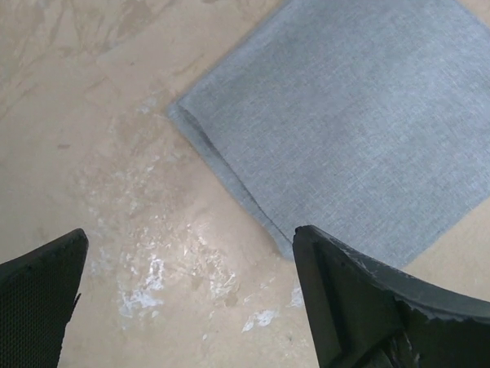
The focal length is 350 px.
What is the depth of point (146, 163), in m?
0.336
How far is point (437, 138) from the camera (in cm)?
31.4
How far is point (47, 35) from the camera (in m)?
0.341
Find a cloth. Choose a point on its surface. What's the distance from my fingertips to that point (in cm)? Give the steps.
Where the fingertips would meet: pixel (195, 234), depth ≈ 14.8 cm
Cloth: pixel (370, 115), depth ≈ 31.9 cm
Forward = object depth - fingertip depth = 31.9 - 14.8 = 17.1 cm
Right of the fingertips ≈ 15.1 cm
Down from the fingertips ≈ -8.0 cm
Total distance = sqrt(forward^2 + right^2 + down^2) = sqrt(17.1^2 + 15.1^2 + (-8.0)^2) = 24.2 cm
